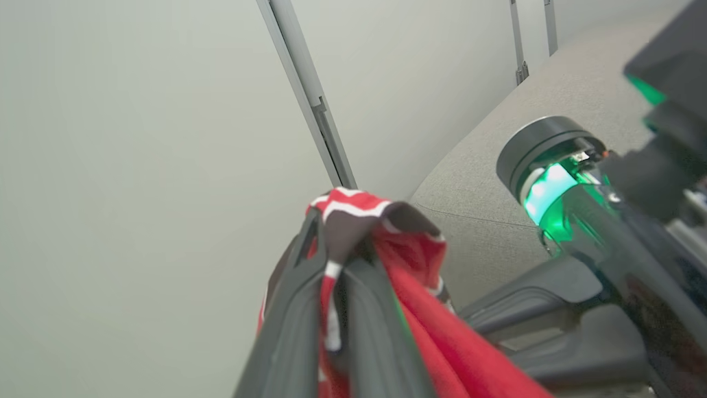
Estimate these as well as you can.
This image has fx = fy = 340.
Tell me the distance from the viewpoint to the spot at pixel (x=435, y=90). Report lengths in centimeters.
103.2 cm
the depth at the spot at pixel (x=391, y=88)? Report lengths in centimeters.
88.9 cm
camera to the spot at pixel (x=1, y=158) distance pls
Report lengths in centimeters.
38.4 cm
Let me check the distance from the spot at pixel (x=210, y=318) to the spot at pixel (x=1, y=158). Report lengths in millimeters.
391 mm
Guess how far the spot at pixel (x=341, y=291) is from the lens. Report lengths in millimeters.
76 mm
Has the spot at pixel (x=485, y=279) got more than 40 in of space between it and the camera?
no
